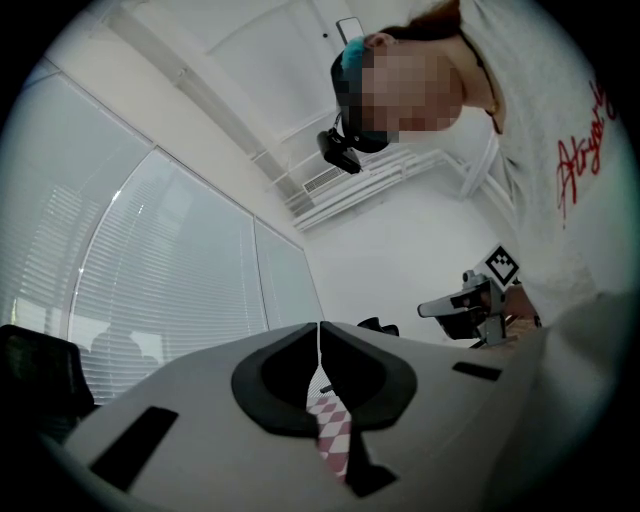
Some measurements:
Input: Is pixel (291,319) farther from the camera than pixel (379,251), or is it the other way around? Answer in a sentence.
Output: Depth comparison of pixel (291,319) and pixel (379,251): the farther is pixel (379,251).
Input: I'd like the distance from the camera to pixel (199,303). Give it in m. Answer in a sentence.
Output: Pixel (199,303) has a depth from the camera of 0.65 m.
Input: Kindly provide the distance between pixel (323,269) and pixel (295,297). Give it in m. Answer in a sentence.
Output: The straight-line distance between pixel (323,269) and pixel (295,297) is 0.94 m.
Input: In this image, is pixel (295,297) over 3 m away from the camera? (Y/N)
Output: N
Input: Please tell me the depth of pixel (456,249) as seen from the camera. Give it in m. Answer in a sentence.
Output: Seen from the camera, pixel (456,249) lies at a depth of 1.76 m.
Input: Pixel (323,269) or pixel (289,238): which one is farther away from the camera? Answer in a sentence.
Output: Of the pair pixel (323,269) and pixel (289,238), the one farther out is pixel (323,269).
